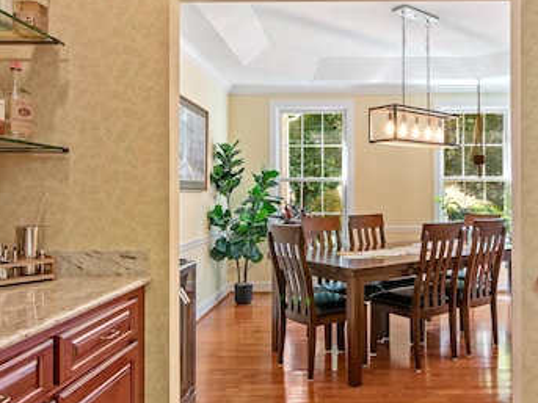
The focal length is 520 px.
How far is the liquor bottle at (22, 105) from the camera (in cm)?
200.1
